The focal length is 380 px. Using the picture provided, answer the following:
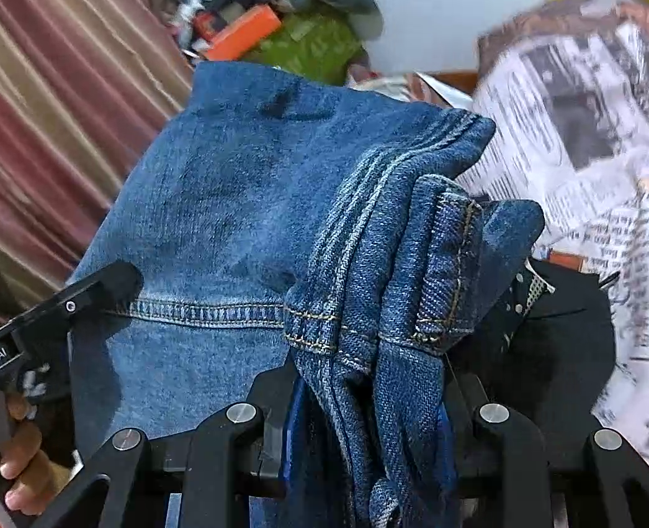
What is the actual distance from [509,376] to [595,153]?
0.758 feet

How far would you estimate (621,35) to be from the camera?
0.931 feet

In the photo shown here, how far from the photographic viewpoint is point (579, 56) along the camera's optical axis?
305 mm

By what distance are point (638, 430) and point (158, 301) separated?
0.31 metres

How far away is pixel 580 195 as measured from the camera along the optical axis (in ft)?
0.96

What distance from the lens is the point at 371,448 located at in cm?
8.9

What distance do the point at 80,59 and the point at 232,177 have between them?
1.59 metres

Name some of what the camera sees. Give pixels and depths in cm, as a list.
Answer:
- jeans [262,207]: 16.3 cm

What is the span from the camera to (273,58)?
1.17 meters

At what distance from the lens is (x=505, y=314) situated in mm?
250

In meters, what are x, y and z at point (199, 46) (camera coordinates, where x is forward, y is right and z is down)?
(1.265, -0.508, -0.833)

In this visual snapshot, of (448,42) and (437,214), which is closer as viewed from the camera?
(437,214)

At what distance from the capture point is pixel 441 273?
8.9 cm

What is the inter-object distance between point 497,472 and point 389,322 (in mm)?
43

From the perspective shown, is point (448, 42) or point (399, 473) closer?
point (399, 473)

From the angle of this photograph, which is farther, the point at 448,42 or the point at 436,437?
the point at 448,42

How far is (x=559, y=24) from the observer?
32.7 centimetres

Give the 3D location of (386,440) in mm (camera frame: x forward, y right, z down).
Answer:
(86, 14, 43)
